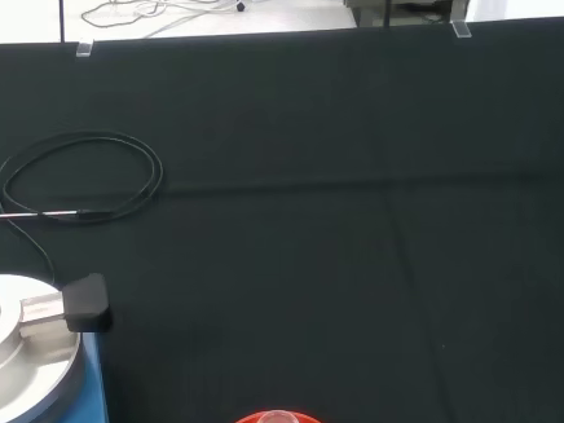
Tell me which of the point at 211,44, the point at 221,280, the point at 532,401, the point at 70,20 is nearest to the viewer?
the point at 532,401

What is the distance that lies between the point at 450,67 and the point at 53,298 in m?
0.622

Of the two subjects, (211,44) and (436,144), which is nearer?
(436,144)

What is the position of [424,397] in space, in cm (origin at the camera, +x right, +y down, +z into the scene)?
(10.8, 14.2, 60.3)

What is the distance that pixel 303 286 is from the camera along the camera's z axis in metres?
0.692

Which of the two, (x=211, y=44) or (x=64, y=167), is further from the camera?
(x=211, y=44)

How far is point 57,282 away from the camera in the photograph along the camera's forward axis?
2.283ft

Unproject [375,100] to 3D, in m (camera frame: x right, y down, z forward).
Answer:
(0.109, -0.130, 0.926)

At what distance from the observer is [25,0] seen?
2.472m

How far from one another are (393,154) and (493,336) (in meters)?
0.259

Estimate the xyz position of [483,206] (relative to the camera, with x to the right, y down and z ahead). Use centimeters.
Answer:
(19.5, -0.5, 77.8)

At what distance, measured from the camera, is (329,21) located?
2.387 m

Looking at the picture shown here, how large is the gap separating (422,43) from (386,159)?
26.2 centimetres

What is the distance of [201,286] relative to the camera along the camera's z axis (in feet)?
2.270

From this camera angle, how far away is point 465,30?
1.056m

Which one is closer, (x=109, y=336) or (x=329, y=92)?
(x=109, y=336)

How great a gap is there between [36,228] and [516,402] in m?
0.455

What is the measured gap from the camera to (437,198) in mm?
786

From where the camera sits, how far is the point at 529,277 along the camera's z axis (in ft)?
2.306

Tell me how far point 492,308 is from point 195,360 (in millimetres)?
252

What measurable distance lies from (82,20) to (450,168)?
1833 mm

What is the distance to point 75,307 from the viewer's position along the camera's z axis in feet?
1.696

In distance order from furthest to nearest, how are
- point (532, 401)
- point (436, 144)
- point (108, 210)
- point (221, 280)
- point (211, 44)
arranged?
point (211, 44) → point (436, 144) → point (108, 210) → point (221, 280) → point (532, 401)
